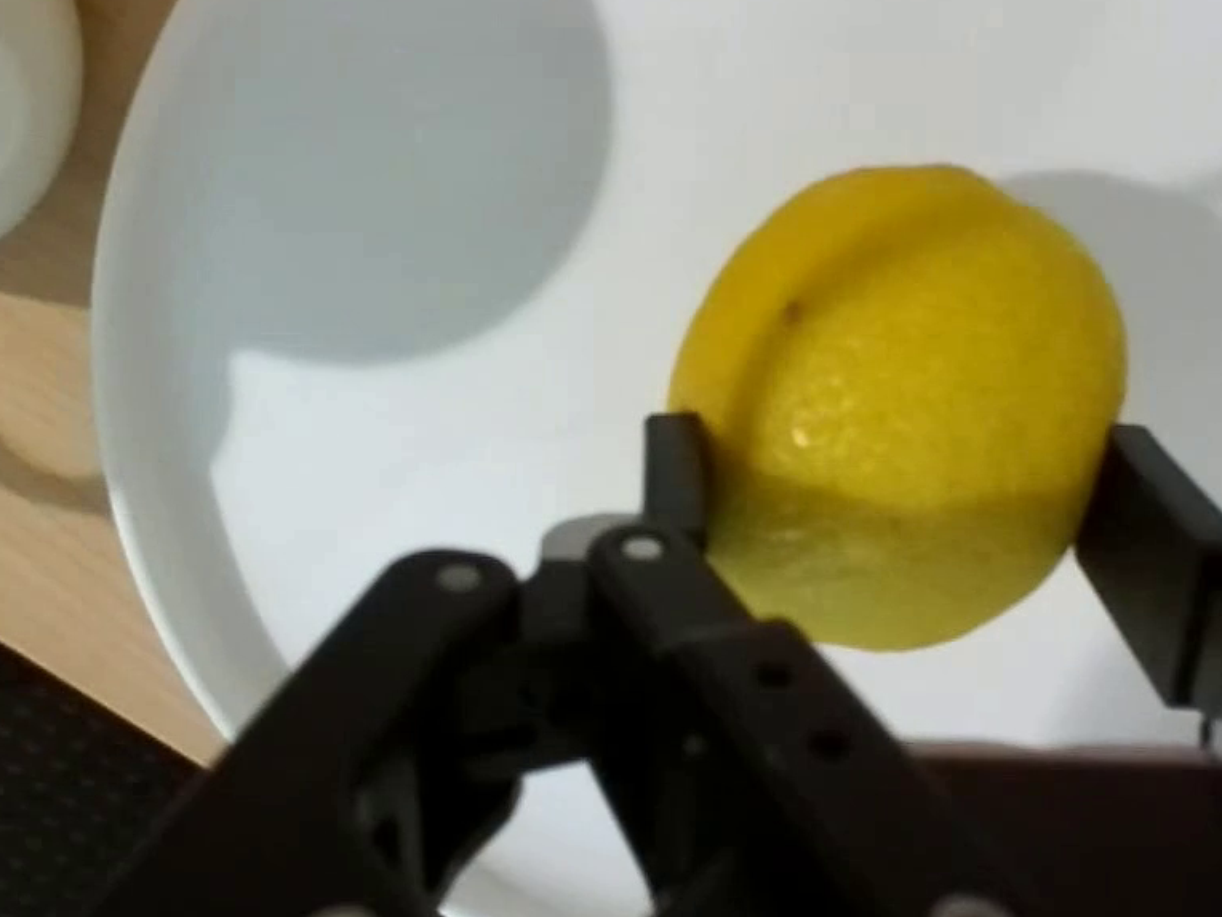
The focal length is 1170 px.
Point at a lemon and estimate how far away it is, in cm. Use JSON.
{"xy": [906, 348], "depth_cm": 15.0}
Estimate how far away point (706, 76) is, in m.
0.217
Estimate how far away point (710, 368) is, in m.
0.160
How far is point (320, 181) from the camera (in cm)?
21.0
